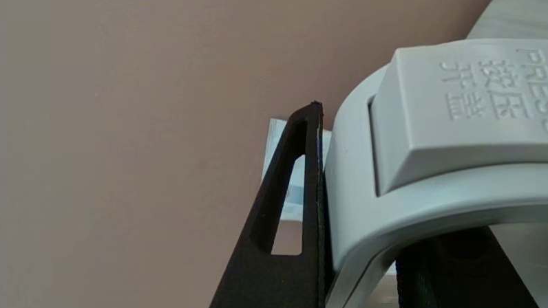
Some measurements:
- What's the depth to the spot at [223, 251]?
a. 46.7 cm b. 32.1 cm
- a.
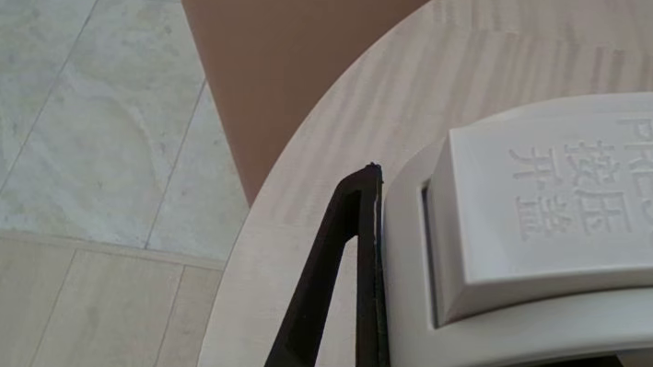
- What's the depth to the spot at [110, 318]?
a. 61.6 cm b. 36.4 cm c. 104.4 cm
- c.
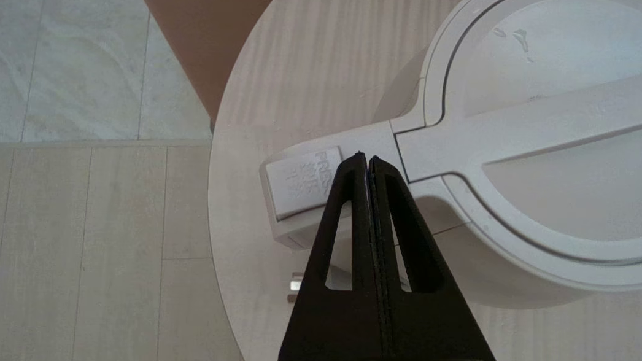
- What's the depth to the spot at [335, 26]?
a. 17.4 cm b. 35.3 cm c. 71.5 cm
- b.
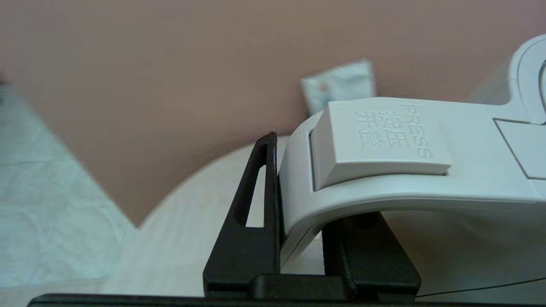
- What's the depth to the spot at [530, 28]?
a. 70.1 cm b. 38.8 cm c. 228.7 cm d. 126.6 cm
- b.
